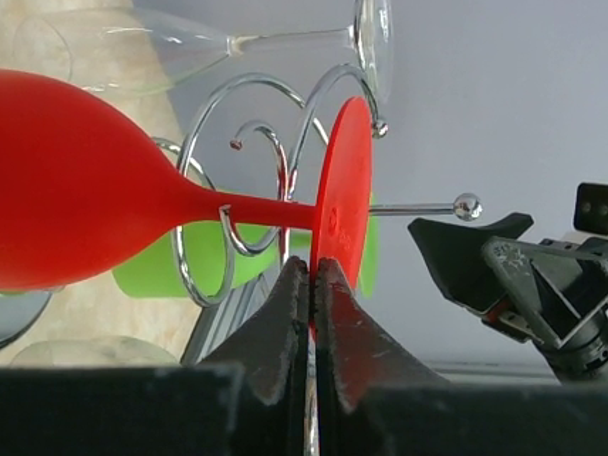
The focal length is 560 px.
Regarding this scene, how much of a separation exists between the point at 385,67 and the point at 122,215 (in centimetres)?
18.6

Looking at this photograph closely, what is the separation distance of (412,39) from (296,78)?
5.23 inches

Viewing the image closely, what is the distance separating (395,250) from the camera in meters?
0.759

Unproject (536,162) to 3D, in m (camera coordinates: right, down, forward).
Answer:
(0.264, -0.074, 0.621)

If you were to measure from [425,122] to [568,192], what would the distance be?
191 mm

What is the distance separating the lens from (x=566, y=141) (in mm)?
596

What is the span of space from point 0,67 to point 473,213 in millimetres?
326

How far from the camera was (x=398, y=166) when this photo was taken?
2.179 ft

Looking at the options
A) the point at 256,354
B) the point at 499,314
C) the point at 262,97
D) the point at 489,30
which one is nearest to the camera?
the point at 256,354

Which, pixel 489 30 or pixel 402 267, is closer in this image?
pixel 489 30

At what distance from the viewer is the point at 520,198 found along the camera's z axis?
658 millimetres

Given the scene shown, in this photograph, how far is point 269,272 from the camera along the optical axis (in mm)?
855

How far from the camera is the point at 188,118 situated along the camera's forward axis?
633mm

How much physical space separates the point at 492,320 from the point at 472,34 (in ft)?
0.941

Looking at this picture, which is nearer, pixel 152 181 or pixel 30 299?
pixel 152 181

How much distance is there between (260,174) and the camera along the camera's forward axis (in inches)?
28.14

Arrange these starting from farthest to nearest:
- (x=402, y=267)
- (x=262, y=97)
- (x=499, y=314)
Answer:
(x=402, y=267)
(x=262, y=97)
(x=499, y=314)

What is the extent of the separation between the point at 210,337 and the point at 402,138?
13.00 inches

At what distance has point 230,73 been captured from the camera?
61.2 centimetres

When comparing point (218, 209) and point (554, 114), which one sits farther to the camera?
point (554, 114)

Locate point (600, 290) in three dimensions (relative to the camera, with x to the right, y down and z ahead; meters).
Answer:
(0.195, 0.041, 0.363)

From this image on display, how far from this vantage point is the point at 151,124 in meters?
0.563

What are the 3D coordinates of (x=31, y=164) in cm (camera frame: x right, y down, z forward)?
(-8.1, -1.9, 16.5)
